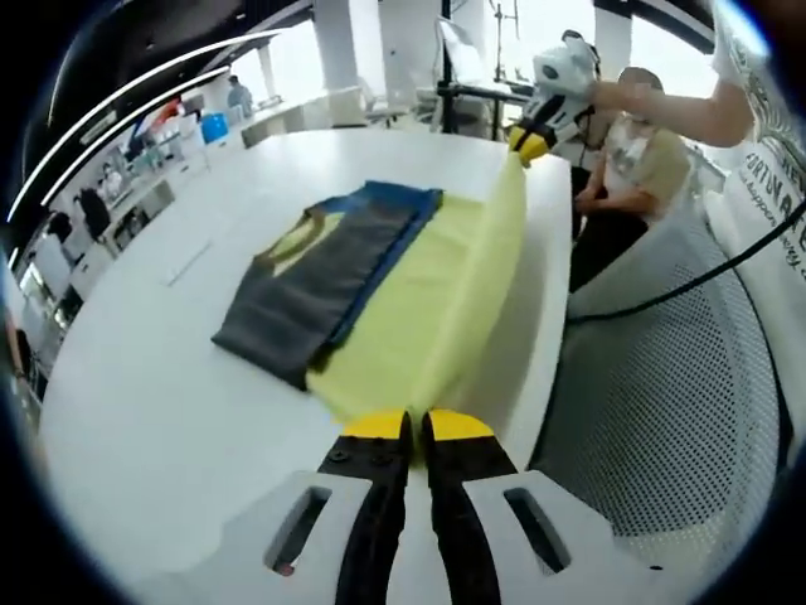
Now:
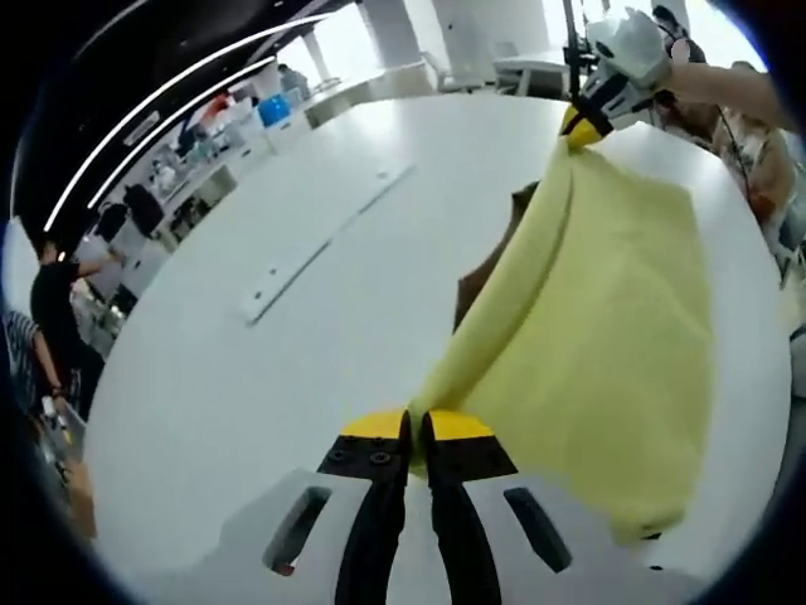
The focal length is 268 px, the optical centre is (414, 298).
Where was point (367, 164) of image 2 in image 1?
[250, 192]
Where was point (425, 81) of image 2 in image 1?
[357, 106]
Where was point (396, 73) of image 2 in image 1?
[330, 97]
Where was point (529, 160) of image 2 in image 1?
[338, 185]
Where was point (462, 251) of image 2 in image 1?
[267, 242]
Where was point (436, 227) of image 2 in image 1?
[262, 231]
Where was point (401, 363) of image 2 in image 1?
[223, 292]
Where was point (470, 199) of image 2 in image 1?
[286, 214]
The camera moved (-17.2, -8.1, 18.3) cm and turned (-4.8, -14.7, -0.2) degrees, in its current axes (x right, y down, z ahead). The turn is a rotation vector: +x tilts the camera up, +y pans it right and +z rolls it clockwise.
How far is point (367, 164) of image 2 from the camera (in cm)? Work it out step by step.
Match in image 1: (250, 192)
Lens distortion: too large to triangulate
Depth by eye ≈ 39.4 cm
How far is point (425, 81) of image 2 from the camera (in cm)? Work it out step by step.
Match in image 1: (357, 106)
Lens distortion: too large to triangulate
Depth by eye ≈ 234.9 cm
